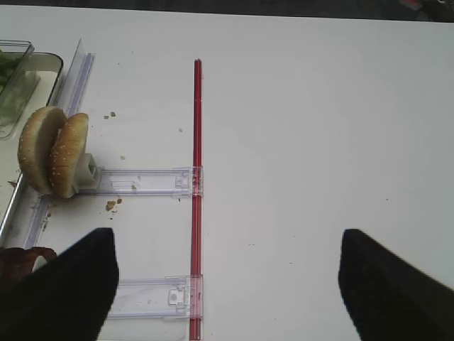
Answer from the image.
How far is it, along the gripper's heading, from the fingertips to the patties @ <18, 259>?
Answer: 14.2 cm
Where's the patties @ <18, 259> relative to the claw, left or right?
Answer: left
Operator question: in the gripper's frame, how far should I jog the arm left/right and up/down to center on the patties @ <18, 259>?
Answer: left: 17.4 cm; down: 11.0 cm
